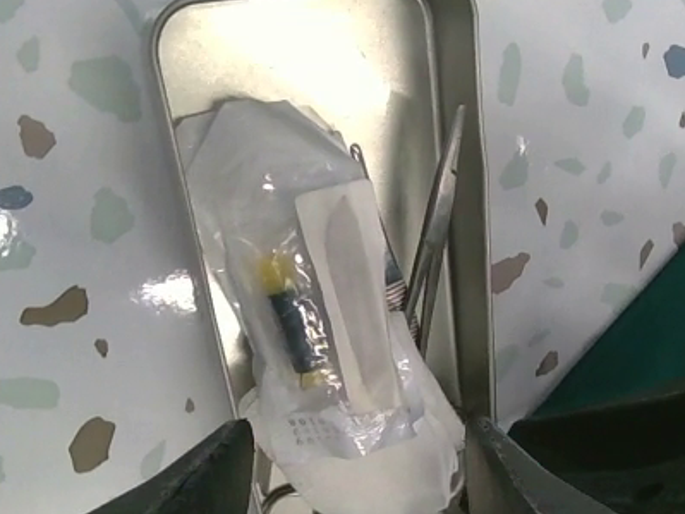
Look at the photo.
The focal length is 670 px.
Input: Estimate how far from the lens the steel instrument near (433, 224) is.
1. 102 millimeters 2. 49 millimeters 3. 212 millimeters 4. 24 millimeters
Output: 3
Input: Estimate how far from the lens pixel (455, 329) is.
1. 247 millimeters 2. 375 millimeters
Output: 1
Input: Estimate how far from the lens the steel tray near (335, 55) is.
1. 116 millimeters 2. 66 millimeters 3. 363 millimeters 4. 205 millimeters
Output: 4
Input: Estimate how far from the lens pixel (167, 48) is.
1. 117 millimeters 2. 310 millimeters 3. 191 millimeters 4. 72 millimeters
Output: 3
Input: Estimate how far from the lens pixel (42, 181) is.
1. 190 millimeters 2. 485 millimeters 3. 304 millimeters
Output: 1
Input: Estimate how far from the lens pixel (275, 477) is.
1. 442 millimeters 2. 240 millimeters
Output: 2
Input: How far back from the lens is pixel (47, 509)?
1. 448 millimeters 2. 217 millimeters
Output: 2
